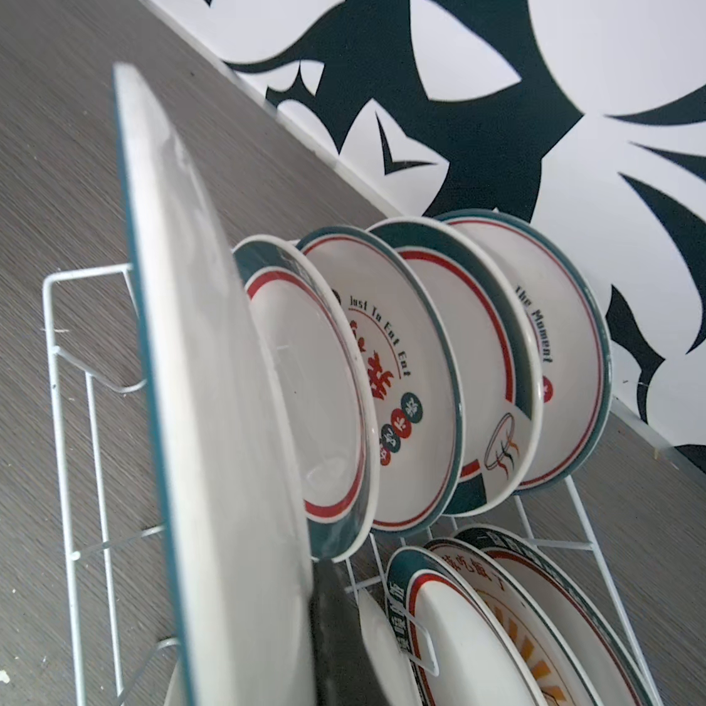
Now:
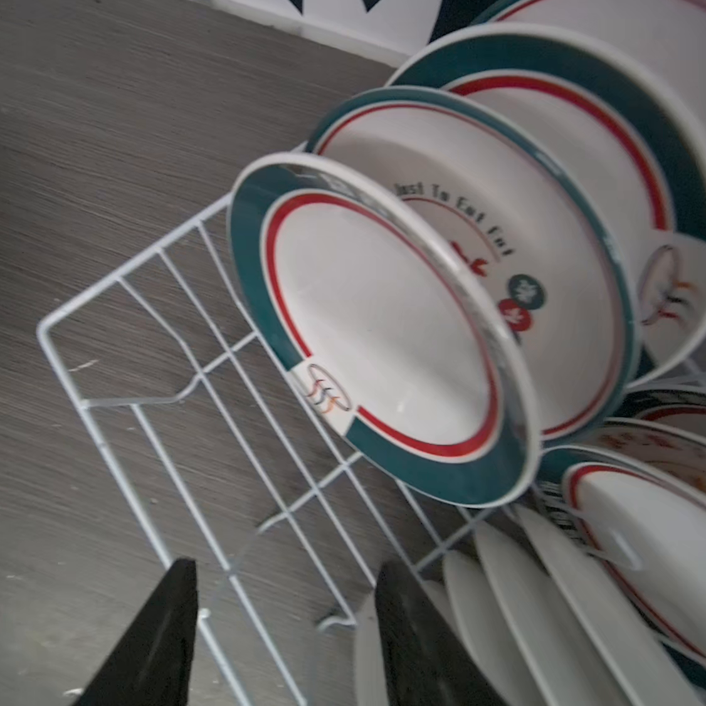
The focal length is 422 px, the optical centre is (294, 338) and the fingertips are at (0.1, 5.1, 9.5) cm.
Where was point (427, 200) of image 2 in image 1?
[366, 315]
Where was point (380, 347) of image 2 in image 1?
[299, 409]
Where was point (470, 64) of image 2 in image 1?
[422, 241]
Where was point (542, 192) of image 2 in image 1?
[432, 343]
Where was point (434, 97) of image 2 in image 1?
[386, 250]
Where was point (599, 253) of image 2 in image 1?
[453, 398]
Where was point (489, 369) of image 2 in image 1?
[364, 450]
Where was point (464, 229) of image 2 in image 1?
[384, 346]
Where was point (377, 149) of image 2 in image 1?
[342, 266]
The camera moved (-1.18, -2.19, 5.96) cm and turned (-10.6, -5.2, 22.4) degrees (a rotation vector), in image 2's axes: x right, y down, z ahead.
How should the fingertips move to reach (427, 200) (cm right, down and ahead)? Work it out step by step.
Match in image 1: (366, 315)
Lens distortion: small
Corrected for the turn = (366, 315) rotated by (10.6, 5.2, -22.4) degrees = (378, 201)
Disparity in x = 378 − 427 = -49 px
Pixels from centre = 378 − 294 = 84 px
Depth = (focal length × move right − pixels from centre × move ahead) / disparity = (422 × (-1.18) − 84 × 5.96) / (-49) = (-497.96 − 500.64) / (-49) = -998.6 / (-49) = 20.4 cm
Right of the camera ≈ 6.4 cm
Down from the camera ≈ -6.3 cm
From the fingertips = (right, down, depth) − fingertips = (6.4, -6.3, 20.4) − (0.1, 5.1, 9.5) = (6.3, -11.4, 10.9) cm
Between the fingers? no
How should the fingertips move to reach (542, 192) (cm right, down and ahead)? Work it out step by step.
Match in image 1: (432, 343)
Lens distortion: small
Corrected for the turn = (432, 343) rotated by (10.6, 5.2, -22.4) degrees = (455, 200)
Disparity in x = 455 − 542 = -87 px
Pixels from centre = 455 − 294 = 161 px
Depth = (focal length × move right − pixels from centre × move ahead) / disparity = (422 × (-1.18) − 161 × 5.96) / (-87) = (-497.96 − 959.56) / (-87) = -1457.52 / (-87) = 16.8 cm
Right of the camera ≈ 9.9 cm
Down from the camera ≈ -5.4 cm
From the fingertips = (right, down, depth) − fingertips = (9.9, -5.4, 16.8) − (0.1, 5.1, 9.5) = (9.8, -10.5, 7.3) cm
Between the fingers? no
